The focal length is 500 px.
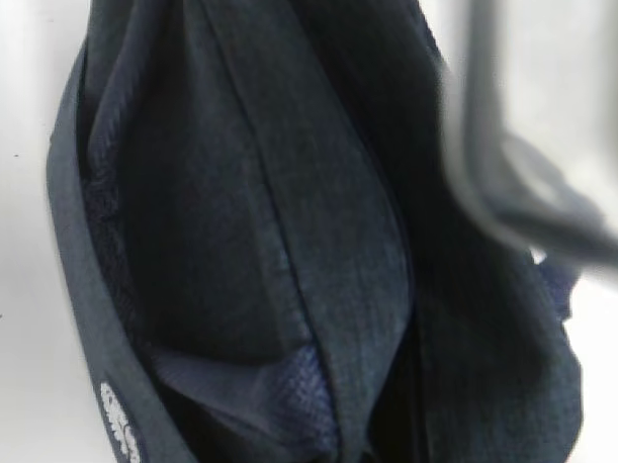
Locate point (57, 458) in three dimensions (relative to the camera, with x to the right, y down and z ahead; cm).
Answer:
(-12.5, 11.3, 25.4)

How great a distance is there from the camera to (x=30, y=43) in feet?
0.965

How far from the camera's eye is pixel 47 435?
255 millimetres

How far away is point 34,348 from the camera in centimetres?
26.2

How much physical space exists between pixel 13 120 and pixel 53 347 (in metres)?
0.128

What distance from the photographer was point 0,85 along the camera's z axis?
28.4cm

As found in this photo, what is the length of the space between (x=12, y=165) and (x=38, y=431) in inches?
5.52

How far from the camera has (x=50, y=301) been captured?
267 mm

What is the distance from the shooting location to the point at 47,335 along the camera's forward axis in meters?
0.264

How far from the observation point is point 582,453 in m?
0.347

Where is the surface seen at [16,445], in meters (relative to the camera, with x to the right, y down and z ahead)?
(-0.144, 0.105, 0.250)

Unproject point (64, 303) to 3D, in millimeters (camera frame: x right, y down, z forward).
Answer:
(-130, 38, 268)

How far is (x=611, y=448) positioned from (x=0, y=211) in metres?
0.421

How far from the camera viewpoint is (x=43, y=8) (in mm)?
299

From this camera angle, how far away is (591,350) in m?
0.370
